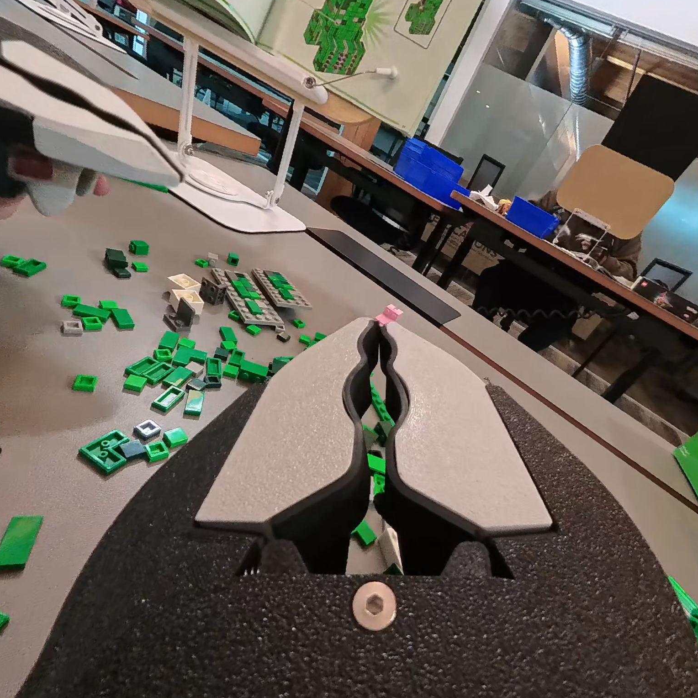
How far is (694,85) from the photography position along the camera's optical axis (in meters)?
2.706

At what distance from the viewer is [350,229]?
681mm

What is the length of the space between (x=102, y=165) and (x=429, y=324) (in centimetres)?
35.3

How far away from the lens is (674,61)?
2.695 meters

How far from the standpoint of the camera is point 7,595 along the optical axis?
0.385 ft

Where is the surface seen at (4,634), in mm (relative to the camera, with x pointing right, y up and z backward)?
(-95, -79, -110)

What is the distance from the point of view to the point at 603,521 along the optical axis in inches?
2.36

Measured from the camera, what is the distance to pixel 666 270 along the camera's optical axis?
2.037 m

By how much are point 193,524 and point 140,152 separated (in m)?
0.189

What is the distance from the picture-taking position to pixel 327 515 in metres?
0.068

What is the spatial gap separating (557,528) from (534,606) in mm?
17

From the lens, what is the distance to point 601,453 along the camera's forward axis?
1.194 feet

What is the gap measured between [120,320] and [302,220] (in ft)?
1.318

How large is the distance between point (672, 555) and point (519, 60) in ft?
14.207

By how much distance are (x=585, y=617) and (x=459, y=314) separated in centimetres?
52.4

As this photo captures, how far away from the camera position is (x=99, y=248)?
0.287m

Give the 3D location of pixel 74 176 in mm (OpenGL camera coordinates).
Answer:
(-133, 85, -193)

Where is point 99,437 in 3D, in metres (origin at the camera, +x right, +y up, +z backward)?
(-0.106, -0.038, -0.168)
